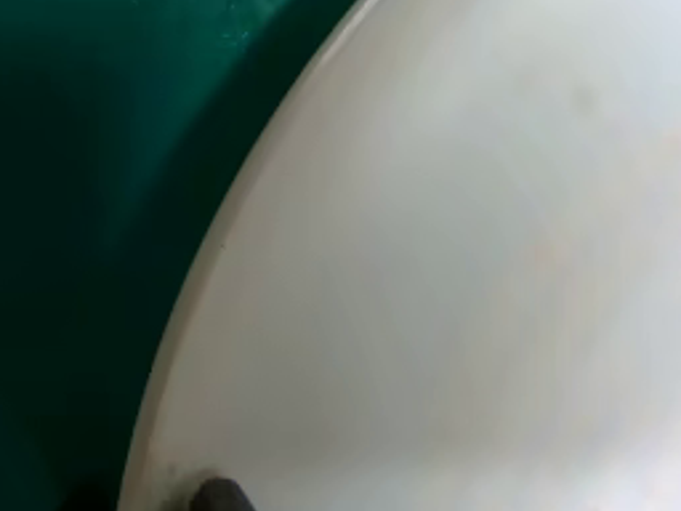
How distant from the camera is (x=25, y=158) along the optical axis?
8.6cm

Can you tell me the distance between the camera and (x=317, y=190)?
93 mm

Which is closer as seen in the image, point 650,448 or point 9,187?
point 9,187

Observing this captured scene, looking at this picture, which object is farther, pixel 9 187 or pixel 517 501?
pixel 517 501

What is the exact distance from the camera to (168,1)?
0.087 meters

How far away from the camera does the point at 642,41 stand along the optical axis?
0.102 m

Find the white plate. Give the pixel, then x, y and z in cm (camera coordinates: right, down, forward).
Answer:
(578,214), at (2.6, -0.5, 10.4)

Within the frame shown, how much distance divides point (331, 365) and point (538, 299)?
0.025 m

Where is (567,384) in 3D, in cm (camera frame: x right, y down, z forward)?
(2.5, 1.5, 10.8)

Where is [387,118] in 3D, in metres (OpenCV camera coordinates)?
(0.004, -0.015, 0.094)

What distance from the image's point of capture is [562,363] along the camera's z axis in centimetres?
10.7

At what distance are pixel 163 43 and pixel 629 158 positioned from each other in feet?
0.176

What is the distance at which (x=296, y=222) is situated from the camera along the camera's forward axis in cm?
9.2

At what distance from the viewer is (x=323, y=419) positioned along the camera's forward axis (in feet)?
0.319

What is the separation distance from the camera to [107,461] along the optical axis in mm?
96

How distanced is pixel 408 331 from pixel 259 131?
2.7cm

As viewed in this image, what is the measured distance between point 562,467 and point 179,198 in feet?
0.182
